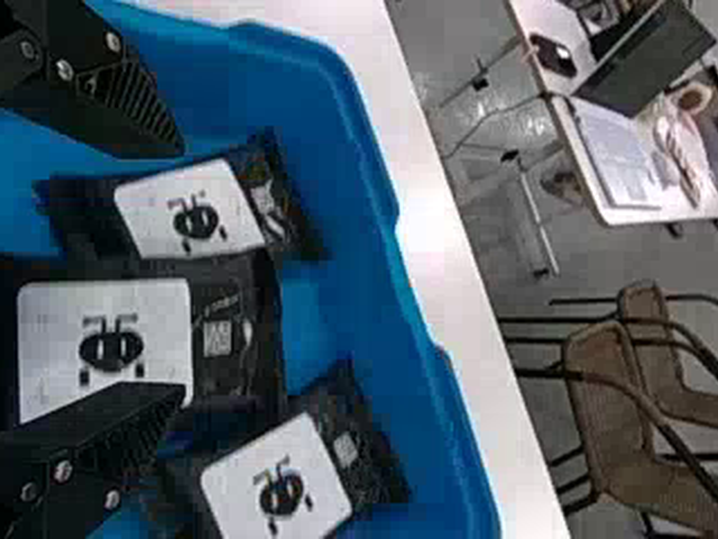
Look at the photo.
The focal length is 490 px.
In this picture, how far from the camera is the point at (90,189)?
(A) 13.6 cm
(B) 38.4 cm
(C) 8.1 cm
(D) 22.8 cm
(D) 22.8 cm
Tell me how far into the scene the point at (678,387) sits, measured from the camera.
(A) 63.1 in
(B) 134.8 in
(A) 63.1 in
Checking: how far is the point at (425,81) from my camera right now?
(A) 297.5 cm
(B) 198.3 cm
(B) 198.3 cm
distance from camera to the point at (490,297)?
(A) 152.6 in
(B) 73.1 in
(B) 73.1 in
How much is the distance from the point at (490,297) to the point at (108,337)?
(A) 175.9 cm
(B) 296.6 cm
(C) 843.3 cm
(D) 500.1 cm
(A) 175.9 cm
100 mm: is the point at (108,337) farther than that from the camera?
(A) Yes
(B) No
(A) Yes
